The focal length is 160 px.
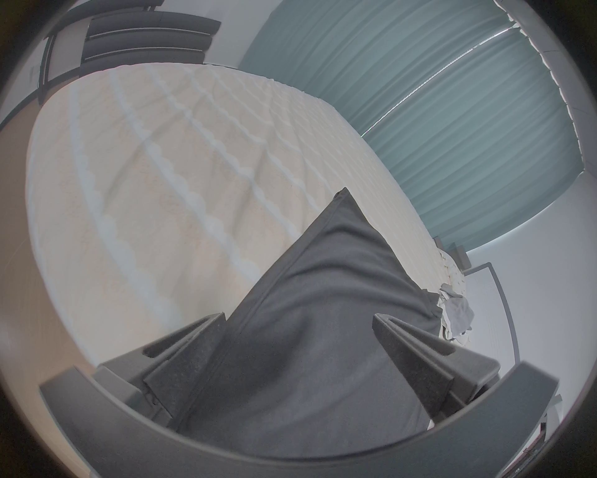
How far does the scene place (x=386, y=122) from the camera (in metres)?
1.122

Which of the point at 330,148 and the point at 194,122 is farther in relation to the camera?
the point at 330,148

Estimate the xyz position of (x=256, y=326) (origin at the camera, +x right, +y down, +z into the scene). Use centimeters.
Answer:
(-3.5, 7.3, 12.3)

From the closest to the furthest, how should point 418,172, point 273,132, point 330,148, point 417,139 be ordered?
point 273,132 → point 330,148 → point 417,139 → point 418,172

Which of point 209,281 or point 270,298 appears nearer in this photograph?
point 209,281

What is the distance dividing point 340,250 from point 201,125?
26.6cm

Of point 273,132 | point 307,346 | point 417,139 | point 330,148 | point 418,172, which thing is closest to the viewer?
point 307,346

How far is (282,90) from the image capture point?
0.464 metres

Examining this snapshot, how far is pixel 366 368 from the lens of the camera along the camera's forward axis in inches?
6.67

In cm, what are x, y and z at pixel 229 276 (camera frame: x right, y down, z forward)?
(-6.0, 3.2, 13.2)

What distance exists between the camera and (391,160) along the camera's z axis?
1293mm

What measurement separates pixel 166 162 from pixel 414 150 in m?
1.710

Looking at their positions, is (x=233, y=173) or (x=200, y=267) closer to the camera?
(x=200, y=267)

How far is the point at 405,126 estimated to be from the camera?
1.064 meters

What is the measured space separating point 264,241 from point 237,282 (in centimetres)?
5.2

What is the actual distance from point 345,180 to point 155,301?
16.32 inches

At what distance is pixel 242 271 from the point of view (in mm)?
142

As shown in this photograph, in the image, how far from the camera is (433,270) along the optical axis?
0.696 metres

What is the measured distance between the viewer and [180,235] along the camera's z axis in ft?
0.385

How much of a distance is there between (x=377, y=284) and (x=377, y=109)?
1.572 meters

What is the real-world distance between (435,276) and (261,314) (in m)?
0.950

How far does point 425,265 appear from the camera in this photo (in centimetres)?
60.2

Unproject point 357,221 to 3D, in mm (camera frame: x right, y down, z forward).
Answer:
(111, -33, 291)
